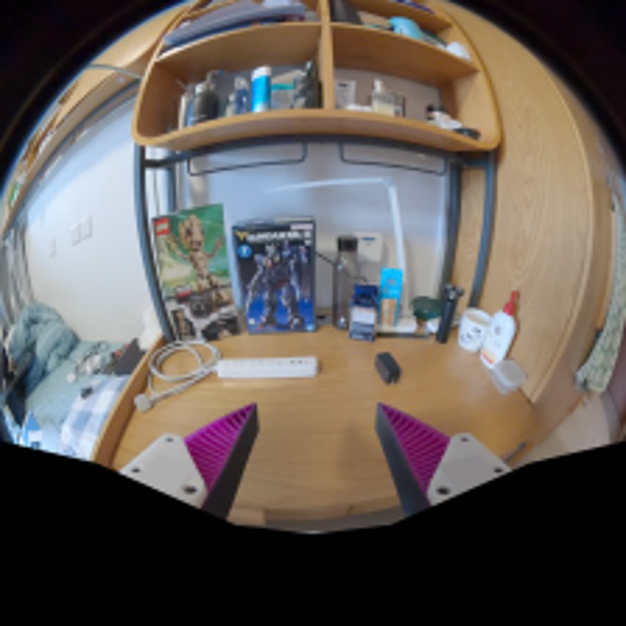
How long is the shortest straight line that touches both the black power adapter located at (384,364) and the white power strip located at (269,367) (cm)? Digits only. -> 13
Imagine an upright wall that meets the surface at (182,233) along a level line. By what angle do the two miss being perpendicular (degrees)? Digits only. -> 85
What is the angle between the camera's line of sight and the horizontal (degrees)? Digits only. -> 29
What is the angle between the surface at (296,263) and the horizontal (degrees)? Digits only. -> 88
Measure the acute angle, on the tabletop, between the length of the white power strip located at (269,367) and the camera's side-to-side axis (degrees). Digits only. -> 2
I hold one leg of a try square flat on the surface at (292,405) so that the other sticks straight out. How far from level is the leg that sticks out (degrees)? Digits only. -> 90
